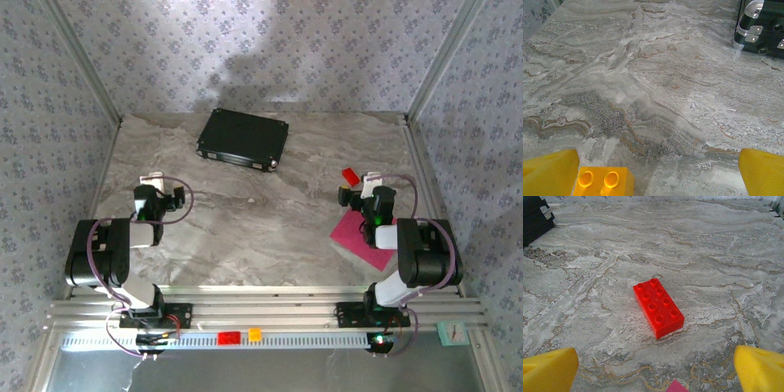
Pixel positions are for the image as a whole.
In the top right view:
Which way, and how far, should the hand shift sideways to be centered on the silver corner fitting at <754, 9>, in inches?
Right by 4.3 in.
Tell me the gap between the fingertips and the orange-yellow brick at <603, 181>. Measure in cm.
About 3.8 cm.
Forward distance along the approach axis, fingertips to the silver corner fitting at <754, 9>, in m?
About 0.140 m.
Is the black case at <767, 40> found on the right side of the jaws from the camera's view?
Yes.
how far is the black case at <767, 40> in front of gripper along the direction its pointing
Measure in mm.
About 140 mm.
